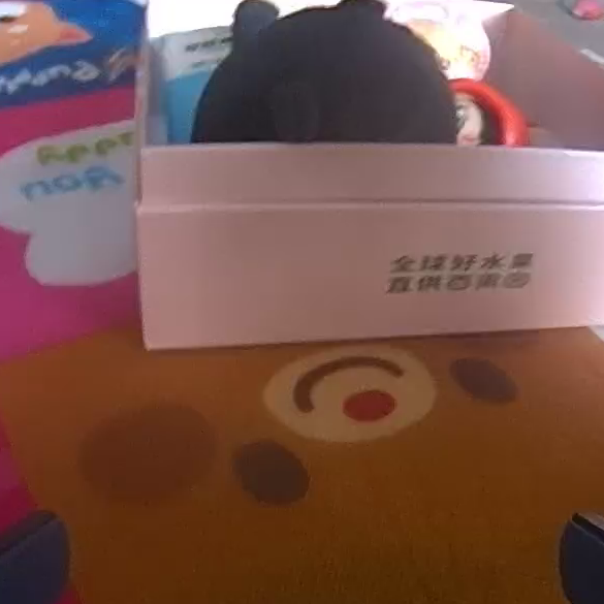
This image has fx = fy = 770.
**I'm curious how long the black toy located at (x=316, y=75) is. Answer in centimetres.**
around 6.8 cm

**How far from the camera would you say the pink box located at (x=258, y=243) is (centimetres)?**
around 22.1 cm

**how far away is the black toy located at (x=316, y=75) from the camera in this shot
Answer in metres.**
around 0.210 m

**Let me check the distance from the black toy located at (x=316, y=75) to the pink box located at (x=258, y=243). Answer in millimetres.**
around 51 mm

